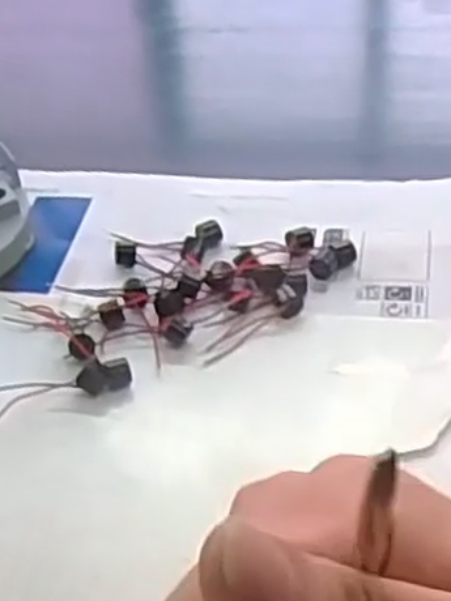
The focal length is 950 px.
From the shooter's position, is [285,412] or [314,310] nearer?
[285,412]

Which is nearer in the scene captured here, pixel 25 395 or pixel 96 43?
pixel 25 395

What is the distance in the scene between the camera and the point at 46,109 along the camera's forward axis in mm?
1067

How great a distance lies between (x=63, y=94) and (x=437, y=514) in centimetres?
93.0

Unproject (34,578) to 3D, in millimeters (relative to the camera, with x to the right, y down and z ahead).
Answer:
(-67, 98, 327)

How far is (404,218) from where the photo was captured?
0.47 metres

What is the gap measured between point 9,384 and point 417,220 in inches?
8.26

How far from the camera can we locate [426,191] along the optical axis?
47.9cm

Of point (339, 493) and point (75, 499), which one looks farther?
point (75, 499)

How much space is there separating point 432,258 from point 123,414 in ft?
0.53

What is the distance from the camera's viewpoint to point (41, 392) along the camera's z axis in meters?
0.39

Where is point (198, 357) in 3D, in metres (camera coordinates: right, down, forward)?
(-0.012, 0.025, 0.408)

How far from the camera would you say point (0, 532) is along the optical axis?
0.34m

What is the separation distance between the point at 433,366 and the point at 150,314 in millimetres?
123

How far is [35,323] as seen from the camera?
0.42 m

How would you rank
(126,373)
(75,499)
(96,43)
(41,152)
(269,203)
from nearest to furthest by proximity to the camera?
(75,499)
(126,373)
(269,203)
(96,43)
(41,152)

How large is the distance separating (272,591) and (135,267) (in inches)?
12.36

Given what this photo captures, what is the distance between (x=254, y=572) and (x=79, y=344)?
264mm

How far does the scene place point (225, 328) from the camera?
418 mm

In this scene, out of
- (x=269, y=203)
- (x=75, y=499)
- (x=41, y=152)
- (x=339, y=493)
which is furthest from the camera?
(x=41, y=152)

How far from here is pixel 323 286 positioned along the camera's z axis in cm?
43.7

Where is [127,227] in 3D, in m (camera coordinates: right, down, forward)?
(-0.050, -0.037, 0.482)

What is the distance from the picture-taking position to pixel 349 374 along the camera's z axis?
395 mm
